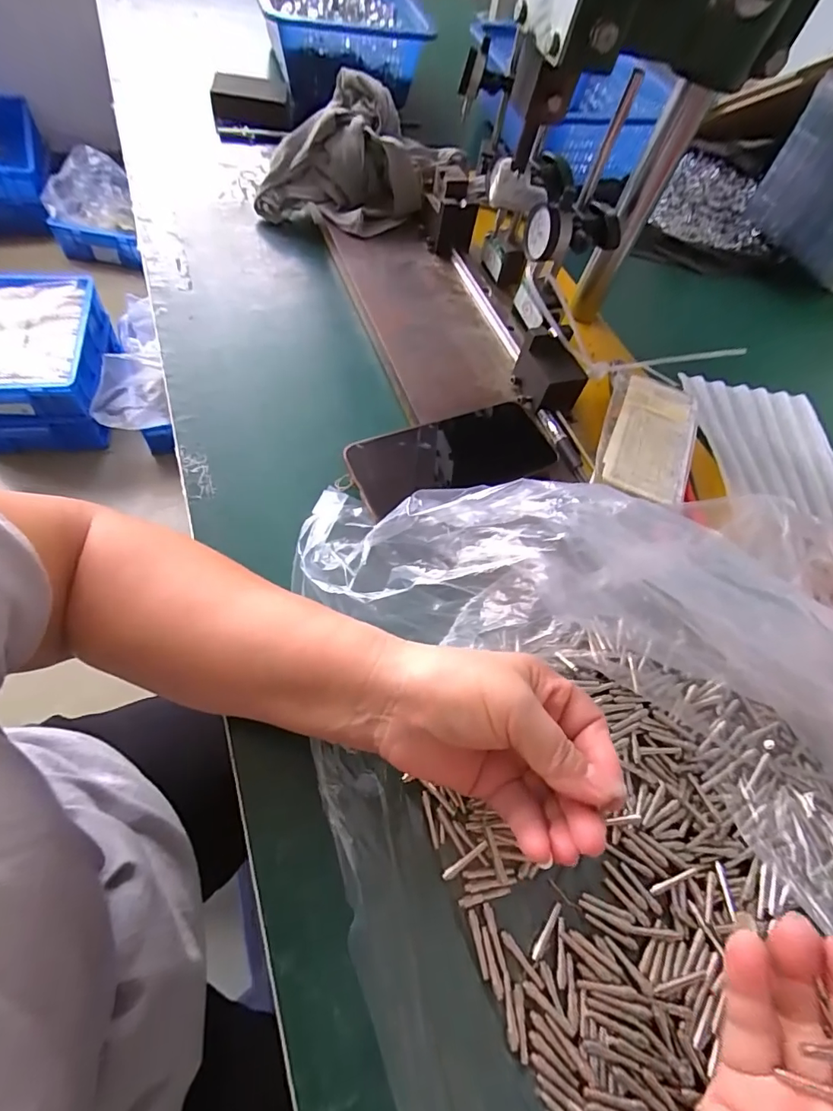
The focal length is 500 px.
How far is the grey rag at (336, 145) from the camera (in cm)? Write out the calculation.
Opposite edges: (385, 87), (271, 223)
Physical size ≈ 19.5 cm
Size in pixels = √((385 − 271)² + (223 − 87)²) = 177 px
Distance = focal length × physical size / size in pixels = 500 × 19.5 / 177 = 55.1 cm
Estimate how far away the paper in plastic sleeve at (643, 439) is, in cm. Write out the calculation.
Opposite edges: (661, 382), (634, 495)
Physical size ≈ 9.5 cm
Size in pixels = √((661 − 634)² + (495 − 382)²) = 116 px
Distance = focal length × physical size / size in pixels = 500 × 9.5 / 116 = 40.9 cm
